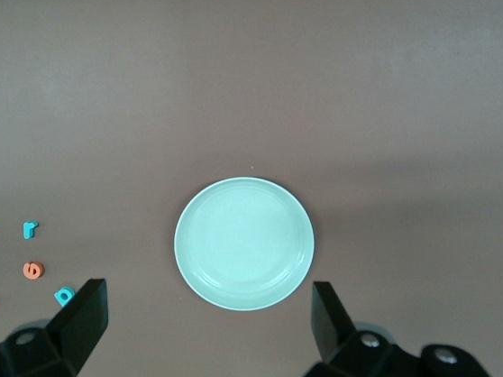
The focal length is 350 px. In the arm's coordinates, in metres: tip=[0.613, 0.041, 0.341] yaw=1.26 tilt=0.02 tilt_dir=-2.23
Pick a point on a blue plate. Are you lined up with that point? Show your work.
Blue plate: at (244, 242)
Spot straight below the gripper: (230, 179)
Offset right in the picture ≈ 0.019 m
Offset up in the picture ≈ -0.097 m
Picture right, in the arm's axes = (cos(yaw), sin(yaw)) = (cos(1.26), sin(1.26)) = (0.306, 0.952)
Picture up, in the arm's axes = (-sin(yaw), cos(yaw)) = (-0.952, 0.306)
Move = offset right × picture right + offset up × picture up = 0.019 × (0.306, 0.952) + (-0.097) × (-0.952, 0.306) = (0.098, -0.012) m
Goal = tip + move = (0.613, 0.041) + (0.098, -0.012) = (0.711, 0.029) m
Length of the move = √(0.098² + (-0.012)²) = 0.099 m
Lined up (within 0.02 m)? 0.099 ≥ 0.02, so no
